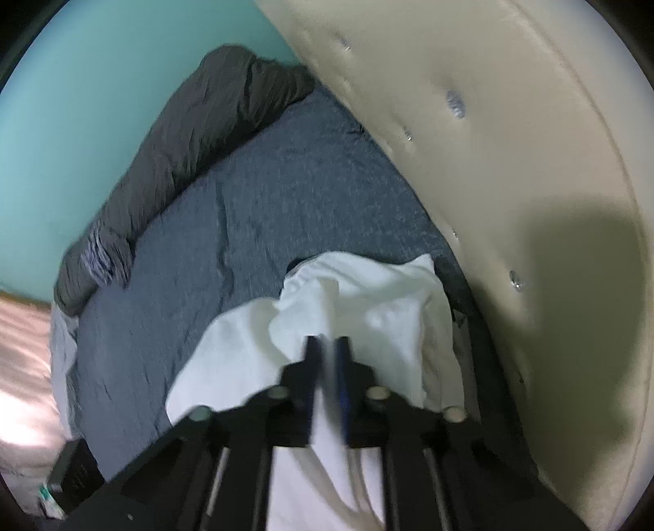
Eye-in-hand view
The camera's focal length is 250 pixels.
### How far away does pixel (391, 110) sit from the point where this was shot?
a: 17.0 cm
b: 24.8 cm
b

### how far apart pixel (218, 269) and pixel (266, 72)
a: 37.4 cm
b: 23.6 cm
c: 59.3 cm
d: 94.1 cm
c

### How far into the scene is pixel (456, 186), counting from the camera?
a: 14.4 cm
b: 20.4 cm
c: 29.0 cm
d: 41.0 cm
b

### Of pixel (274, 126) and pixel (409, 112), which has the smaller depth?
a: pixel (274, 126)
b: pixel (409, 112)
b

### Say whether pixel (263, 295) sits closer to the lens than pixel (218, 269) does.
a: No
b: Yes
b

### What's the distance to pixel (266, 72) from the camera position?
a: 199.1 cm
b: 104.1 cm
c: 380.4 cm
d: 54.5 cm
d

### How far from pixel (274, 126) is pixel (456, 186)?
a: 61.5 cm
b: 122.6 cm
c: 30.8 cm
a

